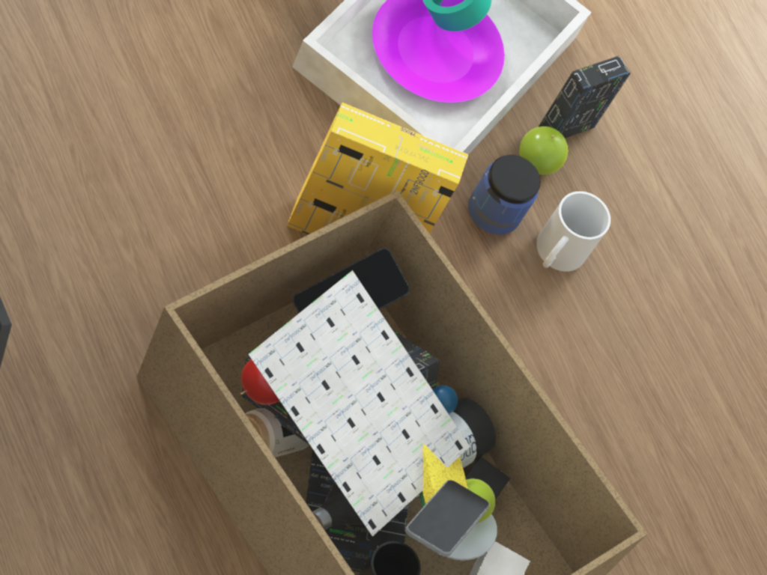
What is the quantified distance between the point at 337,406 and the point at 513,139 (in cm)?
72.8

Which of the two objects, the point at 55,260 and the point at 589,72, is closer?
the point at 55,260

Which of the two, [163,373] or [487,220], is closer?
[163,373]

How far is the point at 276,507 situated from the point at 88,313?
17.55 inches

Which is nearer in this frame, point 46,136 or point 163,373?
point 163,373

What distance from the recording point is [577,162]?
3450mm

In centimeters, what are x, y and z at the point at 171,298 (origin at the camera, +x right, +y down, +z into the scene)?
(-30.9, 1.6, 314.0)

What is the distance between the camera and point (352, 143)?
9.924 feet

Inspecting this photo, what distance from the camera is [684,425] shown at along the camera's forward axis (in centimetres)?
327.4

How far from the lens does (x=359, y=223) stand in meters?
3.059

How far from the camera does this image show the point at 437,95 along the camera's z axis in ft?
11.197

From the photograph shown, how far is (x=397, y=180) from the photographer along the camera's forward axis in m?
3.069

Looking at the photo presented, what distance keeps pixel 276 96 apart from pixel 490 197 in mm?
375

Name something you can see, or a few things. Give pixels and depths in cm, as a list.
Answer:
- mug [573, 231]: 338.0 cm
- plate [437, 52]: 346.8 cm

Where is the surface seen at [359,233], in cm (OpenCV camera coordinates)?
(-3.5, -7.7, 309.9)

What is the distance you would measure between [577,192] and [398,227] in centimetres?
34.6

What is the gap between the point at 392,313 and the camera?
126.58 inches

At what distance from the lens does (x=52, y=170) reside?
10.453 ft
